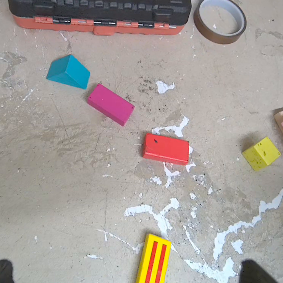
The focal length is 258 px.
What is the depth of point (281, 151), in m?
0.387
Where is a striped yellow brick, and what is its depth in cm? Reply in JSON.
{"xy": [153, 266], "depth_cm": 28.6}
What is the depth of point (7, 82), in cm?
35.5
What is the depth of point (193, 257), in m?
0.310
